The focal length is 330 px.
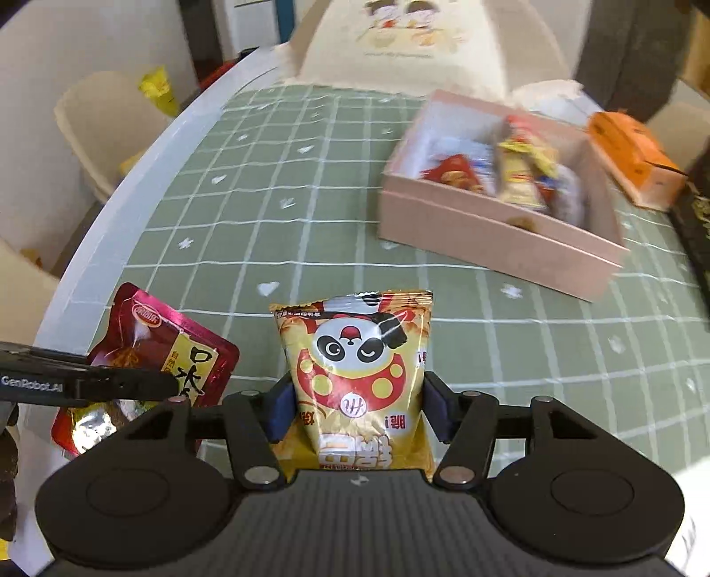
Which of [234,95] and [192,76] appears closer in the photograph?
[234,95]

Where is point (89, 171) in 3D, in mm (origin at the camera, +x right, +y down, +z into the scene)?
(-867, -410, 735)

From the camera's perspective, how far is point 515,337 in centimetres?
22.6

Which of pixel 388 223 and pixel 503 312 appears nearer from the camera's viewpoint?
pixel 503 312

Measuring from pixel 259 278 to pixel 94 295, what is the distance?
19.0 centimetres

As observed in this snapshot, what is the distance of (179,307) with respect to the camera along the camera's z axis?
0.810 feet

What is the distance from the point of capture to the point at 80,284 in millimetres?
267

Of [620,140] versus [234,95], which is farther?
[234,95]

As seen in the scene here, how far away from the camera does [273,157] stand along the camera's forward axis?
1.180 ft

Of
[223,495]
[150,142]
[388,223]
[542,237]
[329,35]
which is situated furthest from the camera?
[150,142]

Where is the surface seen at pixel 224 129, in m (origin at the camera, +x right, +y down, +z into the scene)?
(-0.202, -0.253, 0.418)

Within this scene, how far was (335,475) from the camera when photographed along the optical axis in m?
0.059

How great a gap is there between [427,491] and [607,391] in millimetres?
231

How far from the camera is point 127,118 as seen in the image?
0.835 metres

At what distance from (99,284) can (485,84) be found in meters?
0.588

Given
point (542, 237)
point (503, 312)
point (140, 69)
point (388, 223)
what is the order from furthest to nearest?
point (140, 69) → point (388, 223) → point (503, 312) → point (542, 237)

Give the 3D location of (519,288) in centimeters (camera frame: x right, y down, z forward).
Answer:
(13.1, -0.9, 25.0)

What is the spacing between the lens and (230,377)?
213 mm

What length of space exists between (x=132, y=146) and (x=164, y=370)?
45.61 inches

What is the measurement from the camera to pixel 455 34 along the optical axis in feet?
1.297

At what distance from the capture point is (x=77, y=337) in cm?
23.0

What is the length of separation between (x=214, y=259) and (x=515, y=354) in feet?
0.853

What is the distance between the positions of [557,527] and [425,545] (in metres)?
0.023
